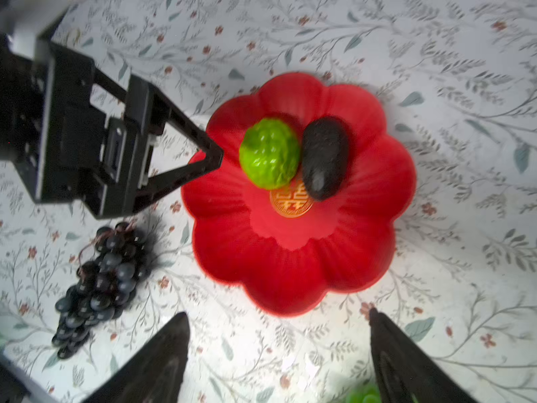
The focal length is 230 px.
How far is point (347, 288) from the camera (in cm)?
20.9
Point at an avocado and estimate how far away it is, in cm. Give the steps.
Location: (325, 140)
Opposite edges: (325, 117), (325, 199)
Apparent span = 199 - 117 = 82 px
Real span ~ 8.6 cm
Distance = focal length * real span / apparent span = 230 * 8.6 / 82 = 24.1 cm
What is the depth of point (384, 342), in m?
0.081
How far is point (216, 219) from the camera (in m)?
0.274
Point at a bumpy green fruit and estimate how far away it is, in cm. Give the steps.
Location: (269, 150)
Opposite edges: (251, 127), (289, 182)
Apparent span = sqrt((289 - 251)**2 + (182 - 127)**2) = 67 px
Real span ~ 7.1 cm
Distance = focal length * real span / apparent span = 230 * 7.1 / 67 = 24.4 cm
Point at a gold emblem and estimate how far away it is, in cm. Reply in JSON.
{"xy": [291, 202], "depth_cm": 28.8}
